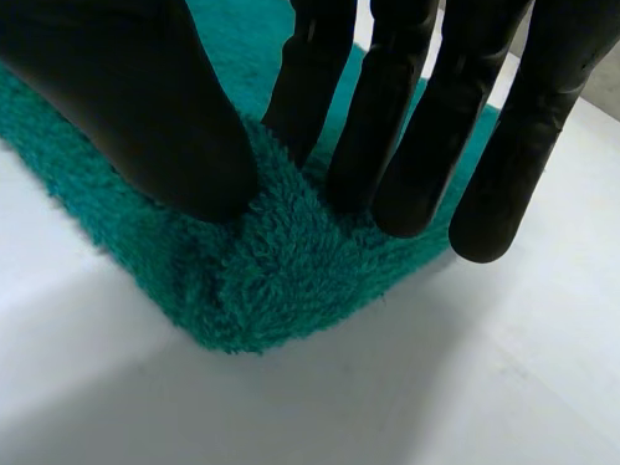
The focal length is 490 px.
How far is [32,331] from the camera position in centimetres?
10.8

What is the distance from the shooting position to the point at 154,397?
0.11 meters

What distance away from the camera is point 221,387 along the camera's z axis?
0.373ft

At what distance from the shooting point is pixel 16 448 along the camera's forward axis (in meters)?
0.09

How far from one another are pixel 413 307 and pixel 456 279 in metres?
0.03

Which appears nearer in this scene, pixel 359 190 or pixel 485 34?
pixel 485 34

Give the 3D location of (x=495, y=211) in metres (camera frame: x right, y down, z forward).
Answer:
(0.044, -0.005, 0.115)

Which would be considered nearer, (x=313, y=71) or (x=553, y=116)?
(x=553, y=116)

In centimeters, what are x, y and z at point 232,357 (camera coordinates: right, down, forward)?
(-1.9, 3.1, 12.1)

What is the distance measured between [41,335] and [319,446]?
0.07 m

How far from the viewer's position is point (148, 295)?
0.13 meters

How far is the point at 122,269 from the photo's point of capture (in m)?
0.13

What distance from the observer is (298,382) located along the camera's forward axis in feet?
0.40

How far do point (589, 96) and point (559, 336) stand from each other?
52.7cm

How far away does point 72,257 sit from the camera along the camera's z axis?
12.7 centimetres

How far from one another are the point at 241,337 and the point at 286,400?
19 mm

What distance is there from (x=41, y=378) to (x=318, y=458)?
6.1 cm

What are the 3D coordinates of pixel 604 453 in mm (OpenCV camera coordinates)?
(89, 67, 141)

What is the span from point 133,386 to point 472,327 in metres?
0.11

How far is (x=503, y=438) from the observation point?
13.2 cm

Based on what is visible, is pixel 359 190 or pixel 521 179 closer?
pixel 521 179
